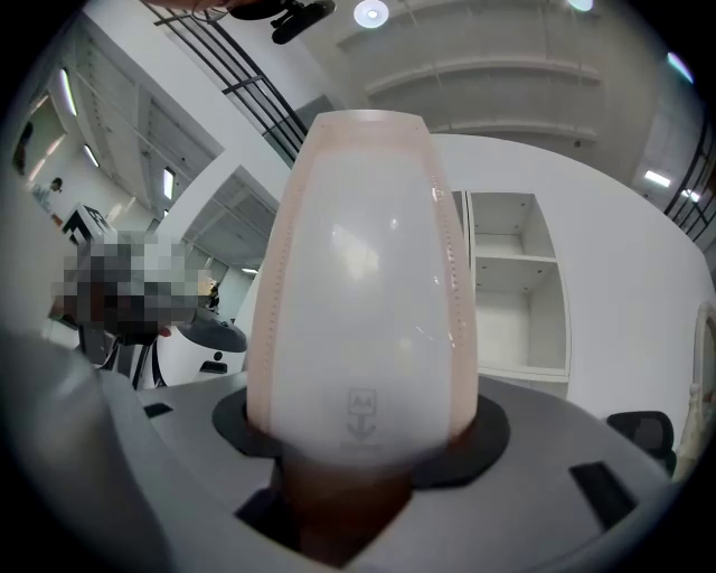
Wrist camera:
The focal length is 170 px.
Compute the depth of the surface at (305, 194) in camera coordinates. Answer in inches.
2.7
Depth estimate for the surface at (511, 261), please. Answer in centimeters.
37.4
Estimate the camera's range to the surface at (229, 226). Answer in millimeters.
2384
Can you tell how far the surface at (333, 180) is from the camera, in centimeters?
6.9
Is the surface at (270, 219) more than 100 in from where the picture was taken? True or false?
False
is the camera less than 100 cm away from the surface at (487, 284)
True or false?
True
